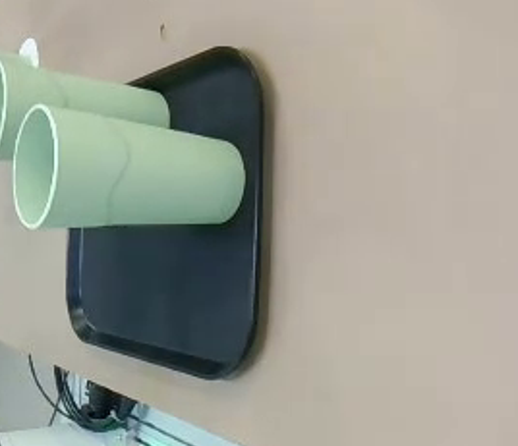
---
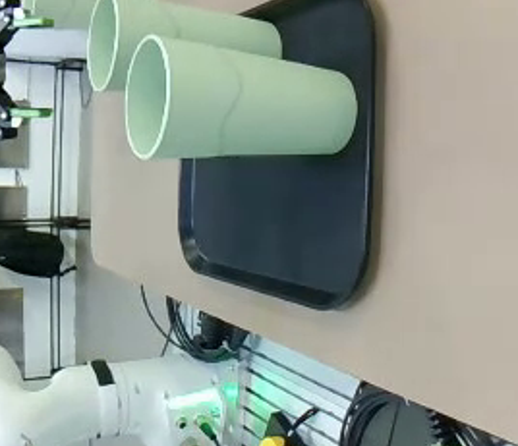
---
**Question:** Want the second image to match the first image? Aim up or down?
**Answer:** up

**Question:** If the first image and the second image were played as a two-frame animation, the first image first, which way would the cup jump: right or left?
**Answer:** right

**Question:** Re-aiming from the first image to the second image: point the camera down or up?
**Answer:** down

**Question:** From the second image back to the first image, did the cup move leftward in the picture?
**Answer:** yes

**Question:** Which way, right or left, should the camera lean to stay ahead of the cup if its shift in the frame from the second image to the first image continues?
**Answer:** left

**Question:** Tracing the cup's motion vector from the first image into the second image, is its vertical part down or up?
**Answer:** up

